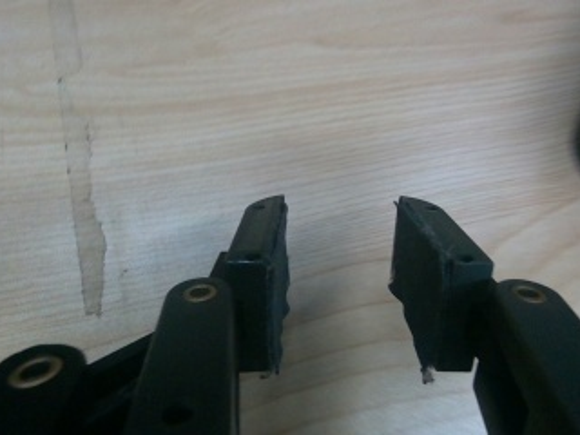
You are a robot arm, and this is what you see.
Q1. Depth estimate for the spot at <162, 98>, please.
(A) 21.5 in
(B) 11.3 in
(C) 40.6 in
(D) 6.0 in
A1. D

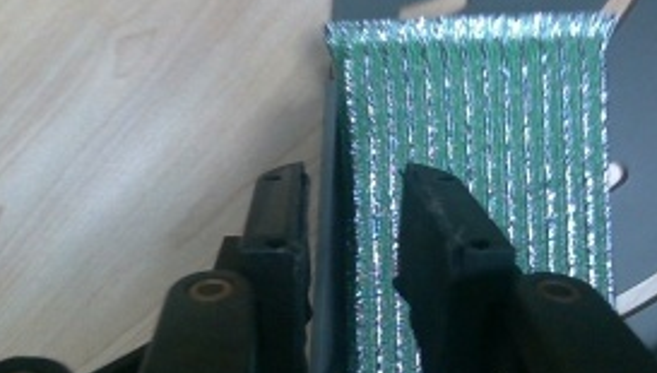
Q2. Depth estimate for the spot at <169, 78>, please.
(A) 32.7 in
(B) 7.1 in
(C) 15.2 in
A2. B

